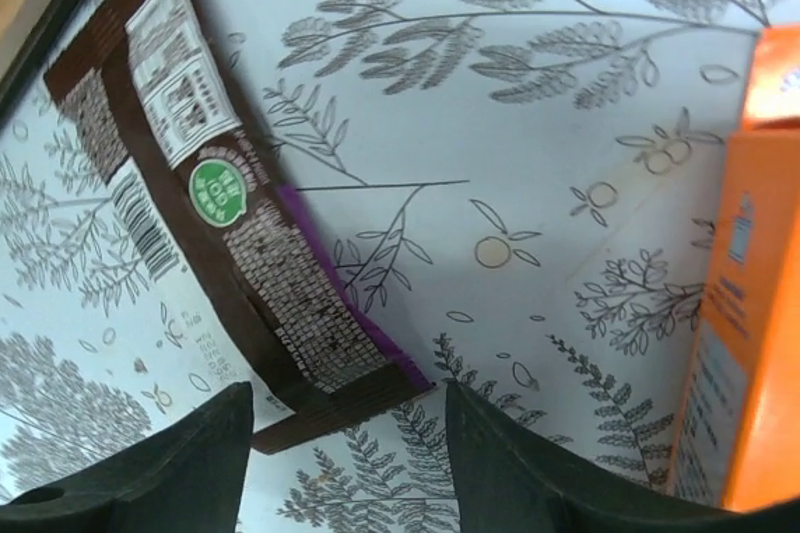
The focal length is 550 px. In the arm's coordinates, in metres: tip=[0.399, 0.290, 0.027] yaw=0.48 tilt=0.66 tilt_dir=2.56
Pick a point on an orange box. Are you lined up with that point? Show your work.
Orange box: pixel (736, 455)
Spot straight below the gripper: (352, 390)
Gap right in the picture ≈ 0.081 m
Gap up in the picture ≈ 0.015 m (as if seen from straight overhead; perspective puts the point's pixel below the landing spot)
Picture right, in the arm's axes = (cos(yaw), sin(yaw)) = (cos(0.48), sin(0.48)) = (0.887, 0.462)
Picture up, in the arm's axes = (-sin(yaw), cos(yaw)) = (-0.462, 0.887)
Move = gap right × picture right + gap up × picture up = 0.081 × (0.887, 0.462) + 0.015 × (-0.462, 0.887) = (0.065, 0.051) m
New position = tip + move = (0.399, 0.290) + (0.065, 0.051) = (0.464, 0.341) m
Length of the move = √(0.065² + 0.051²) = 0.083 m
Lined up (within 0.02 m)? 0.083 ≥ 0.02, so no
